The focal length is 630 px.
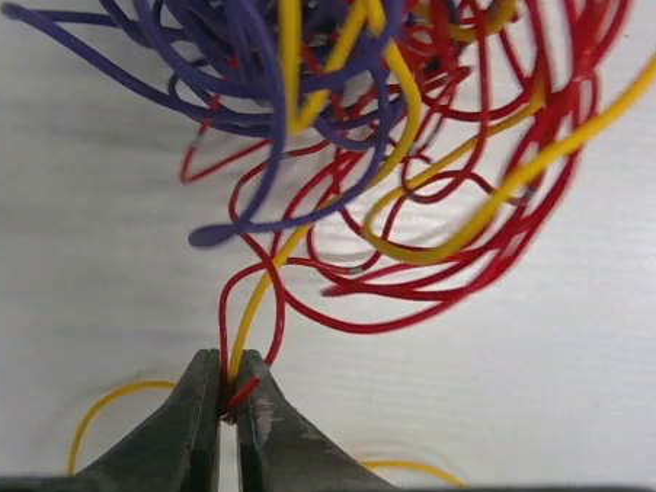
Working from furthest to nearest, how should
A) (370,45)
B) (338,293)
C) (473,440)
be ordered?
(473,440) > (338,293) > (370,45)

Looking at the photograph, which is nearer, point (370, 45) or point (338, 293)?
point (370, 45)

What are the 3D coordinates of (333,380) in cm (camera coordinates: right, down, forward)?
(0.1, 3.6, 16.8)

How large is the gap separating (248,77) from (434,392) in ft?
0.336

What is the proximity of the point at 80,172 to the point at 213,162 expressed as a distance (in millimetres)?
31

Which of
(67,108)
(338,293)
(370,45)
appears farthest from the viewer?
(338,293)

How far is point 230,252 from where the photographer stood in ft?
0.503

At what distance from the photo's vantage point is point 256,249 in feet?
0.493

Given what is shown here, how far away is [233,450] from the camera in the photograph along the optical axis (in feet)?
0.388

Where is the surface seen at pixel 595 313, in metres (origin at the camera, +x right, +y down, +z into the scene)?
(0.069, 0.018, 0.174)

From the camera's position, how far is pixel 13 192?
0.140m

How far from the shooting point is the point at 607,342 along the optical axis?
17.7 centimetres

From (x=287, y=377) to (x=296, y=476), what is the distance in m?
0.091

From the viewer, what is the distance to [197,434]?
0.089 meters

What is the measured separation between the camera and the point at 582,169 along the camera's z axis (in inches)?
6.37

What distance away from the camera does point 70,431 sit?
0.525 feet

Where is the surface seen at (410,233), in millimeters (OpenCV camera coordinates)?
(20, -3, 159)

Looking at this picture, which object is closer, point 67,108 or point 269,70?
point 269,70

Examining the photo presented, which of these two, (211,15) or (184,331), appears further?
(184,331)

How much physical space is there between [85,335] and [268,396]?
0.224 ft

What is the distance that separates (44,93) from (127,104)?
0.019 meters

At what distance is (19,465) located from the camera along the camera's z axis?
16.0cm

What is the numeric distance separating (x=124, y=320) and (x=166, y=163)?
0.042m
